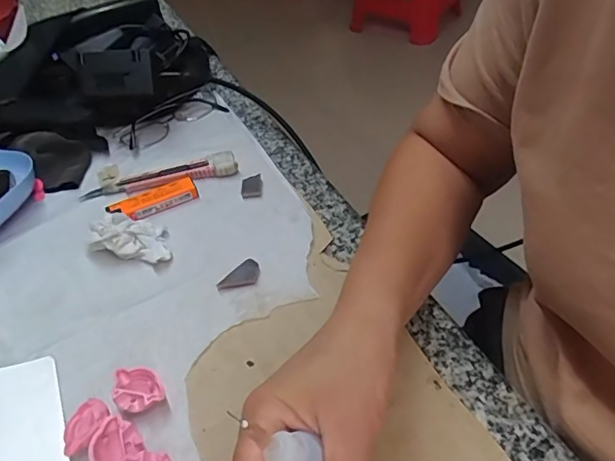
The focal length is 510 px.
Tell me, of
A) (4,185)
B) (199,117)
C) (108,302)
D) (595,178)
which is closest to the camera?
(595,178)

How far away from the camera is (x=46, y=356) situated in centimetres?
35.8

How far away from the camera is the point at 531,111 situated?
0.897 feet

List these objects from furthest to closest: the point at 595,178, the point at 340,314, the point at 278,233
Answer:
the point at 278,233 → the point at 340,314 → the point at 595,178

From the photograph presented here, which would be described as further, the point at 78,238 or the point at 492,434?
the point at 78,238

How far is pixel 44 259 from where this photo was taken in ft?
1.412

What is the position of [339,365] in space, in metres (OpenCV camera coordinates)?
(0.015, 0.065, 0.246)

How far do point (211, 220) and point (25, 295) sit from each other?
158 millimetres

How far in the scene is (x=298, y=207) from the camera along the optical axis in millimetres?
446

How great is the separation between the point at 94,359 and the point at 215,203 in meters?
0.167

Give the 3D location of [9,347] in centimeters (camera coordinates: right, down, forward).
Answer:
(-21.3, 8.4, 36.6)

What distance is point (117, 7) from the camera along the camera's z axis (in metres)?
0.627

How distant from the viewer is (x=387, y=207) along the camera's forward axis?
362mm

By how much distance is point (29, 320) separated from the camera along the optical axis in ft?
1.259

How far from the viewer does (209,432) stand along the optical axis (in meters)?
0.313

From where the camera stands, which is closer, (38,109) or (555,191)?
(555,191)

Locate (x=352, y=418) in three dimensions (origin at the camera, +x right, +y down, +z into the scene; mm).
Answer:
(21, 86, 233)

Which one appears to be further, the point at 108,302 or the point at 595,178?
the point at 108,302

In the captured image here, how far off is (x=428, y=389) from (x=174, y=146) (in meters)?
0.354

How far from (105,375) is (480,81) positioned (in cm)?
31.6

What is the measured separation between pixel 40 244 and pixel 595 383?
42.9 cm

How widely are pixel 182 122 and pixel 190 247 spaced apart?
19.9 centimetres

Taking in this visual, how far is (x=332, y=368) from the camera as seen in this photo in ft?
0.803
